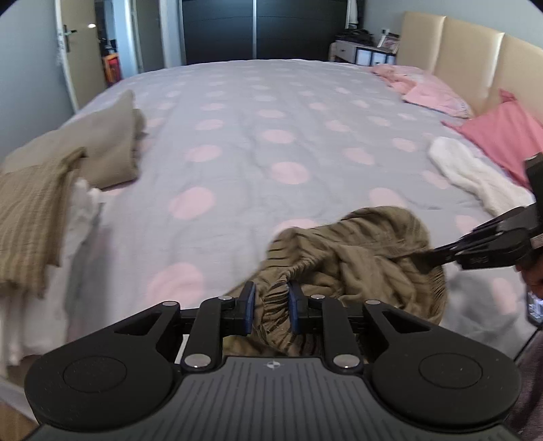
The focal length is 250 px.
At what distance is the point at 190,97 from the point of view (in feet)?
2.528

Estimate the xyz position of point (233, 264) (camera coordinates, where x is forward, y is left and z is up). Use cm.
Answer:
(30.6, 5.2, -5.2)

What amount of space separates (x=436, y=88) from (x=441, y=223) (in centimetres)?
101.6

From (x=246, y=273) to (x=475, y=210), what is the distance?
0.469 metres

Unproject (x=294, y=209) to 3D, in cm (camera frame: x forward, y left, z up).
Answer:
(37.9, -2.7, 2.0)

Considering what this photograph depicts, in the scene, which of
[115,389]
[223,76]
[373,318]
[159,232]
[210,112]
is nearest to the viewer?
[115,389]

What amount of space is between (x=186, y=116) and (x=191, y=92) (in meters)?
0.270

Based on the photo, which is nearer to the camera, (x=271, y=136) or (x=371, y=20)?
(x=271, y=136)

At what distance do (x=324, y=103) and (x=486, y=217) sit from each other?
0.598 m

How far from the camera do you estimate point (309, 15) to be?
180.2 cm

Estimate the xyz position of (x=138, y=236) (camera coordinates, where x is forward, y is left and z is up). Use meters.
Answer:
(0.327, 0.202, -0.020)

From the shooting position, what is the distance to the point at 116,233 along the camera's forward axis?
0.327 metres

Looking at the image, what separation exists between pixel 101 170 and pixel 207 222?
9.82 inches

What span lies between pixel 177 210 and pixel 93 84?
252.2 cm

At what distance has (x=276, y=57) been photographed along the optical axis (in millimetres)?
2126

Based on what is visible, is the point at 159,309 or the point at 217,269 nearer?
the point at 159,309

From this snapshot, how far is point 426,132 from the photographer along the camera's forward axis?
0.655 meters

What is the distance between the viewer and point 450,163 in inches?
18.98

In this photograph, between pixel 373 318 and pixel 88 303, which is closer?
pixel 373 318

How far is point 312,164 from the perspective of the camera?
473 millimetres

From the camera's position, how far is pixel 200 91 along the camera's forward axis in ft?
2.703

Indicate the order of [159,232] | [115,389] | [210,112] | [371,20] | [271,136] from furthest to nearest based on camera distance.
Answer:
1. [371,20]
2. [210,112]
3. [271,136]
4. [159,232]
5. [115,389]

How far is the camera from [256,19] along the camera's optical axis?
1.831 metres
